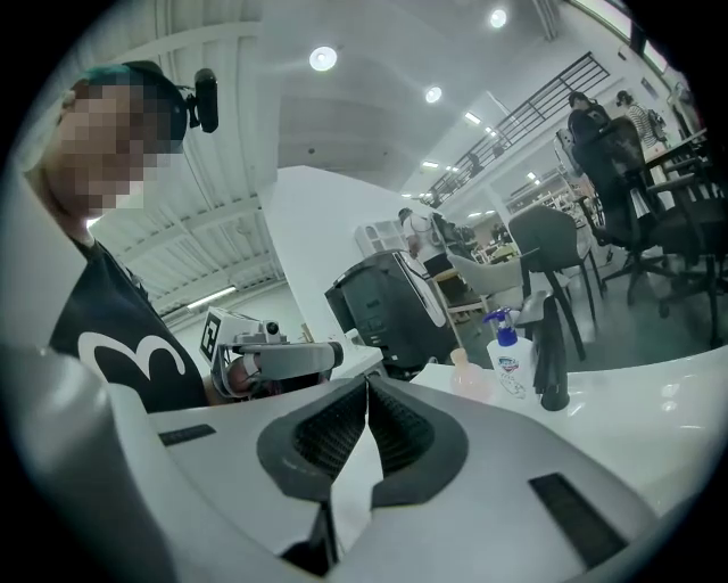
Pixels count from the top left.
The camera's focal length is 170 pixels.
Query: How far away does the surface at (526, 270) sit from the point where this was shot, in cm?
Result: 56.3cm
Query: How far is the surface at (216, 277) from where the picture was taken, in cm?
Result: 281.2cm
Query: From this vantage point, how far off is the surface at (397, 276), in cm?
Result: 134.8cm
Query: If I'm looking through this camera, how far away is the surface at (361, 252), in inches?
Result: 111.7in
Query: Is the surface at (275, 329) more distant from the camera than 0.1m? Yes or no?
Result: yes
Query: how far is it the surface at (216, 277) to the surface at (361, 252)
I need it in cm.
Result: 296.6cm
